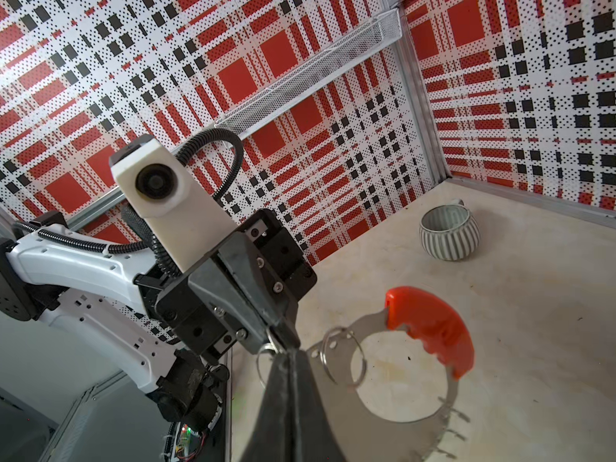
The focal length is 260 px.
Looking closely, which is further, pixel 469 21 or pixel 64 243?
pixel 469 21

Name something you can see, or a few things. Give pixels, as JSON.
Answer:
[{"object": "orange-red segment", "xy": [431, 324]}, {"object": "larger silver ring", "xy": [344, 355]}]

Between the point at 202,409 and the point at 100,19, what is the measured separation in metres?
0.74

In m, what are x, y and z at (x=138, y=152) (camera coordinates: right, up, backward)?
(-0.096, 0.042, -0.139)

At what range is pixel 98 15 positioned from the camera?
48.5 cm

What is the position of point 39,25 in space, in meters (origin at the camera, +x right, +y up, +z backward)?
(-0.532, 0.379, -0.464)

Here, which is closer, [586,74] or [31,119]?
[586,74]

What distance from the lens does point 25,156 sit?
20.69 inches

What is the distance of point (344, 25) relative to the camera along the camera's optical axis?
0.62m

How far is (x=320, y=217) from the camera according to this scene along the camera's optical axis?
2.563 feet

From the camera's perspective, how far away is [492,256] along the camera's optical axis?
1.661 ft

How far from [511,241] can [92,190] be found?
0.91 metres

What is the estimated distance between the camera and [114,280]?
291 millimetres

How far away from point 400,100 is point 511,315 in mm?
553

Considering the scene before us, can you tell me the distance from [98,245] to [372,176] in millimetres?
679

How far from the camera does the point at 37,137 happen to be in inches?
20.49

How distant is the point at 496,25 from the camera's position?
48.5cm

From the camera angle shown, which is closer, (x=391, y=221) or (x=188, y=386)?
(x=188, y=386)
